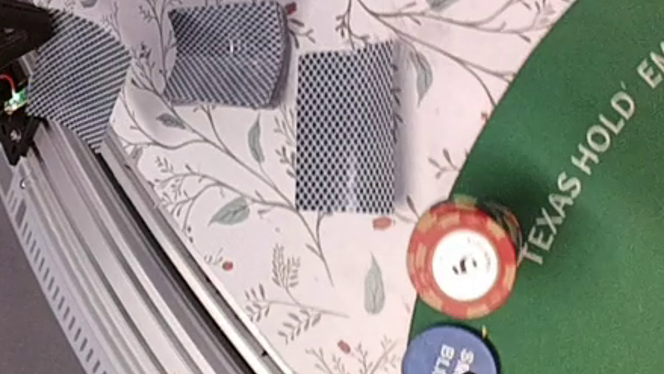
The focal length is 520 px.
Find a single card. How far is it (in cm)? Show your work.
Position in the image: (348, 124)
Opposite edges: (346, 210), (349, 50)
Span in the image = sqrt((349 - 346)^2 + (210 - 50)^2) = 160 px
Real span ≈ 8.4 cm
Distance = focal length * real span / span in the image = 520 * 8.4 / 160 = 27.3 cm
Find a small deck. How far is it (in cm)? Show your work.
Position in the image: (227, 53)
Opposite edges: (225, 105), (230, 4)
Span in the image = sqrt((230 - 225)^2 + (105 - 4)^2) = 101 px
Real span ≈ 5.9 cm
Distance = focal length * real span / span in the image = 520 * 5.9 / 101 = 30.4 cm
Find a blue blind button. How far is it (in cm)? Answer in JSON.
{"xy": [446, 365], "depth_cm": 22.0}
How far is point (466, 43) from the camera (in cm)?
23.6
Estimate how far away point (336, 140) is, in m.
0.268
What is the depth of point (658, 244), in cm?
18.0
